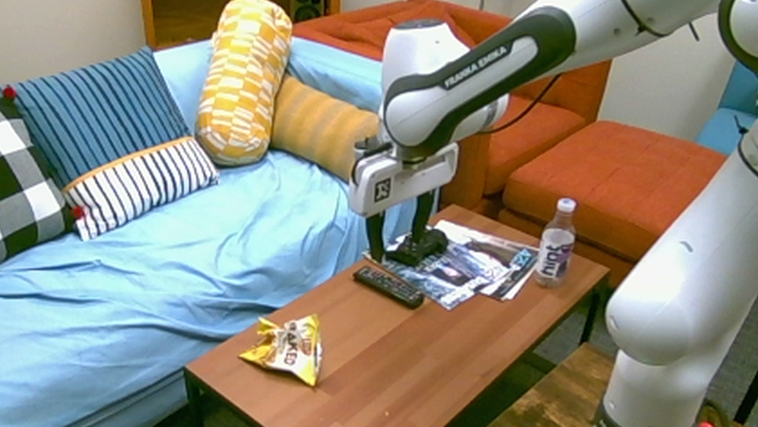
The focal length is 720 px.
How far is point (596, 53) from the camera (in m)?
0.738
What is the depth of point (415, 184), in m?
1.061
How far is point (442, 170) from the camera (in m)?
1.090
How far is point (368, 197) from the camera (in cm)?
100.2
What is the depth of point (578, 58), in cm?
74.1
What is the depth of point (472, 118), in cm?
87.6
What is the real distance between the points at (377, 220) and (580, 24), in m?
0.414
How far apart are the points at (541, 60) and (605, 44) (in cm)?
6.5
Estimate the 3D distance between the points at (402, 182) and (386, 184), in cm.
3.3
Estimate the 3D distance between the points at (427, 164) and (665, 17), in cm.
42.1
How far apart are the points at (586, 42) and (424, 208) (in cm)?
42.3
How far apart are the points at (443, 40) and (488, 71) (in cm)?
16.3
